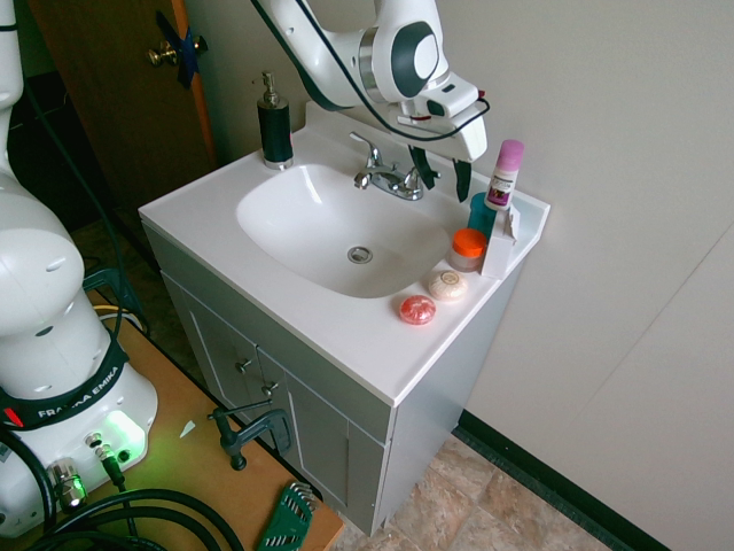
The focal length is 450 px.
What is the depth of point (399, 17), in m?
0.550
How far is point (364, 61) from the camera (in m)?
0.557
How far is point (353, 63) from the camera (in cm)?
56.5
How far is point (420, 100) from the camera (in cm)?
65.5
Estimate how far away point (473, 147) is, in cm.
66.3
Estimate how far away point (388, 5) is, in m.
0.563
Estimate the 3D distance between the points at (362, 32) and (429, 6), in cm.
10.3
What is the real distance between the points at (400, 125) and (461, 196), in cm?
15.9
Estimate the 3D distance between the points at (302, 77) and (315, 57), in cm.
3.3
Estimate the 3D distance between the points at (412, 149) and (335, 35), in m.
0.258
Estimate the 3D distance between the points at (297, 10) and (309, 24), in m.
0.029
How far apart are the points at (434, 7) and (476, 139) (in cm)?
18.3
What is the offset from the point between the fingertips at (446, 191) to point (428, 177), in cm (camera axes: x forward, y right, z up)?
1.5, -3.1, 2.8
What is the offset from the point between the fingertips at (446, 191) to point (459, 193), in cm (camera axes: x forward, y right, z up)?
-4.5, 1.4, -1.2
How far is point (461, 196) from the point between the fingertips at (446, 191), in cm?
5.1
